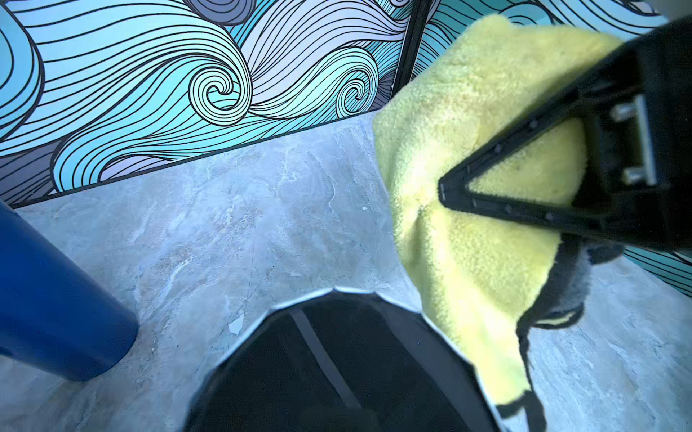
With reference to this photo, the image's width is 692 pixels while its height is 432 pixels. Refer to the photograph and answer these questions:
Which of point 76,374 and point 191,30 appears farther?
point 191,30

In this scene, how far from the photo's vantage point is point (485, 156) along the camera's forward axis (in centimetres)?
11.4

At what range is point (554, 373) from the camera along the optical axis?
0.282 m

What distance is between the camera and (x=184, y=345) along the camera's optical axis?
25.7 cm

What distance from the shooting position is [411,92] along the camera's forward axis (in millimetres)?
138

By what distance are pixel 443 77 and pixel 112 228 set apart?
1.433ft

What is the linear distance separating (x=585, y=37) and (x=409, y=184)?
0.086m

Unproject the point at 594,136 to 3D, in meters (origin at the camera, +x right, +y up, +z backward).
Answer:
(0.096, 0.030, -0.092)

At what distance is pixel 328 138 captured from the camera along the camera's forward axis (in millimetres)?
549

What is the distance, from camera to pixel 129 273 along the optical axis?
300 millimetres

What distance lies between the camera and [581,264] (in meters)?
0.101

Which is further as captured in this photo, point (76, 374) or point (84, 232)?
point (84, 232)

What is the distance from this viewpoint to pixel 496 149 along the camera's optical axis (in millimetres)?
110

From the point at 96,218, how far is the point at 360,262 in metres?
0.384

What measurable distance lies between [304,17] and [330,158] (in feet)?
0.824

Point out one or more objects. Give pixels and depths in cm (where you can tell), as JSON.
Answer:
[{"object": "black lid", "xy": [336, 366]}, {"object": "yellow cloth", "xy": [468, 231], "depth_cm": 12.2}]

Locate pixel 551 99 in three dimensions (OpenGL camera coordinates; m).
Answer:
(0.083, 0.045, -0.095)

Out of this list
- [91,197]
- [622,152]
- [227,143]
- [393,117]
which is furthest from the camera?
[227,143]
